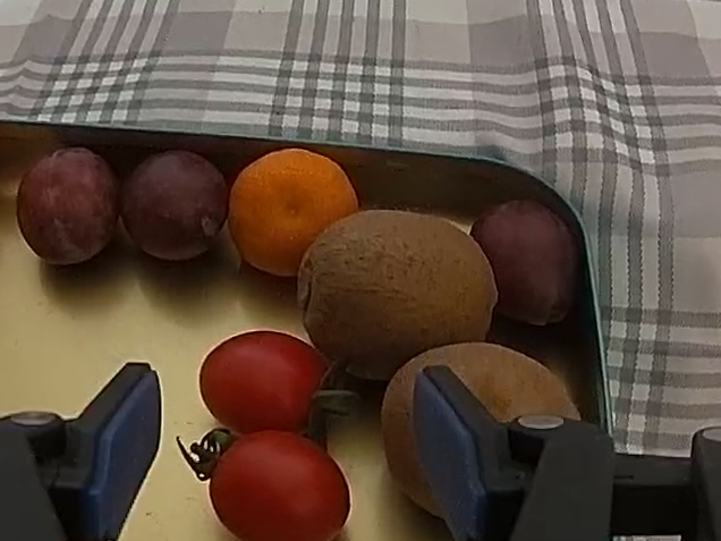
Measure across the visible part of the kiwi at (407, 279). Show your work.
Physical size ~ 5.6 cm
Edges: (304, 323), (480, 249)
Apparent size = sqrt((480 - 304)**2 + (323 - 249)**2) = 191 px
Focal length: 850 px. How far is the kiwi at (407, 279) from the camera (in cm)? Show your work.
Depth = focal length * physical size / apparent size = 850 * 5.6 / 191 = 24.9 cm
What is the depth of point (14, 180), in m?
0.318
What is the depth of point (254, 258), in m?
0.280
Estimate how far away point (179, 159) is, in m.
0.291
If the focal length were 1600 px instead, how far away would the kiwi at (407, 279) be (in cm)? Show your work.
Depth = focal length * physical size / apparent size = 1600 * 5.6 / 191 = 46.9 cm
